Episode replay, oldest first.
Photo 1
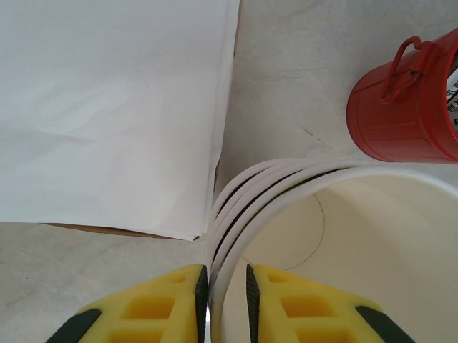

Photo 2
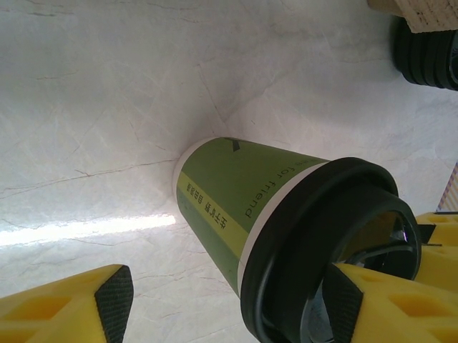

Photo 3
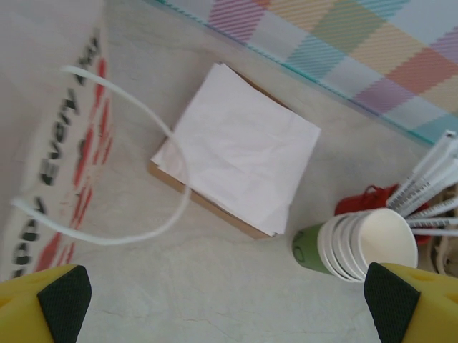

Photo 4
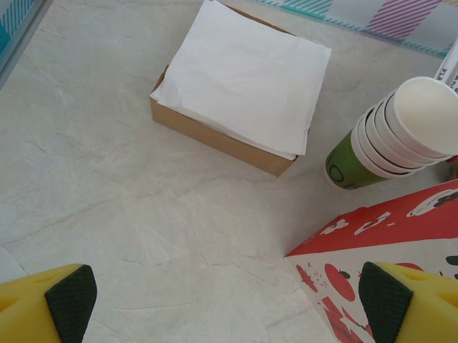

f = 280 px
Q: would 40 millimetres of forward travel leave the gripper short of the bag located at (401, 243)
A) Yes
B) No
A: A
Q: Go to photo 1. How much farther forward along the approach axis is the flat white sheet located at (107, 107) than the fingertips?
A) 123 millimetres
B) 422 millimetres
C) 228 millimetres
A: A
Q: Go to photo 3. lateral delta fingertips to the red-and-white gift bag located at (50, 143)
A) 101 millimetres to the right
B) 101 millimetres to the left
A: B
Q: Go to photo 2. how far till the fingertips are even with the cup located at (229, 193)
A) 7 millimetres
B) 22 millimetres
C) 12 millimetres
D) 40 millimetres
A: D
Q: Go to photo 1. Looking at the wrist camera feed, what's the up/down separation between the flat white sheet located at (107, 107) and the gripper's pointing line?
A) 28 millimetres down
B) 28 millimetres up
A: B
